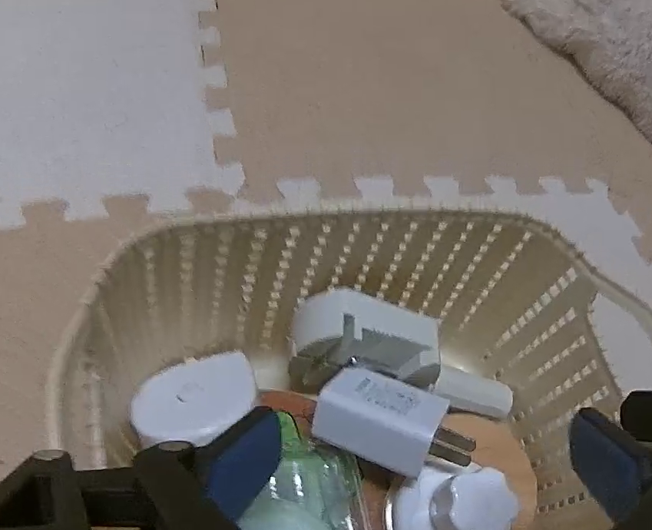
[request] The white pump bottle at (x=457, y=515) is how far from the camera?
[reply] 18.6 cm
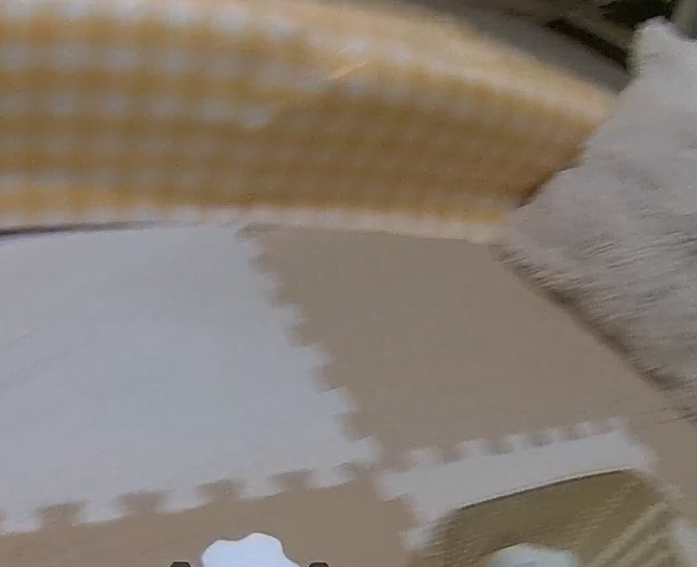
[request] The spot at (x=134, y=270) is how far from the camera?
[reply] 48.0 cm
